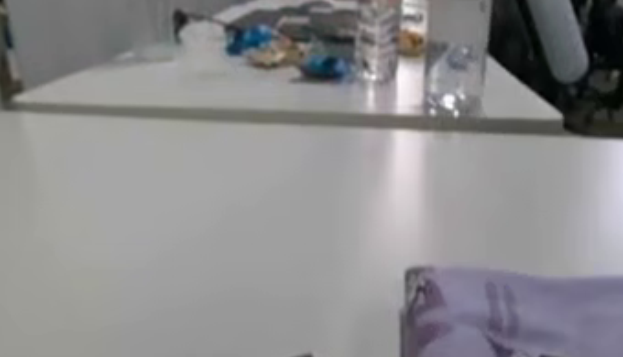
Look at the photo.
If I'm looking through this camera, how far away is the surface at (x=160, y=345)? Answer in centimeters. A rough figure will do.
Its depth is about 28 cm.
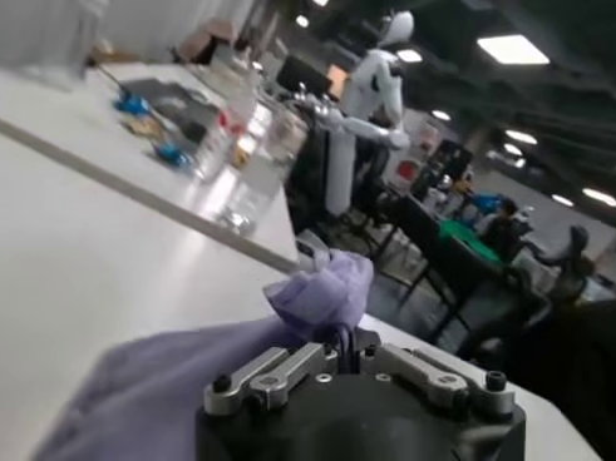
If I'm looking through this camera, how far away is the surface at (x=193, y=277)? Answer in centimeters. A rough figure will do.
Its depth is about 50 cm.
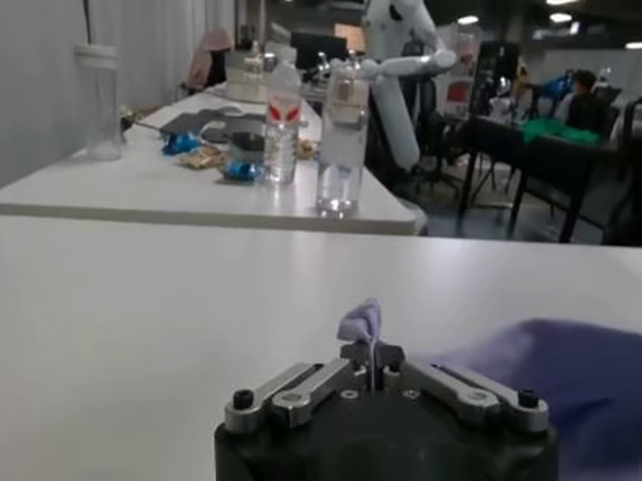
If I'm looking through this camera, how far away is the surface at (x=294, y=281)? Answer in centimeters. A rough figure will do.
Its depth is about 46 cm.
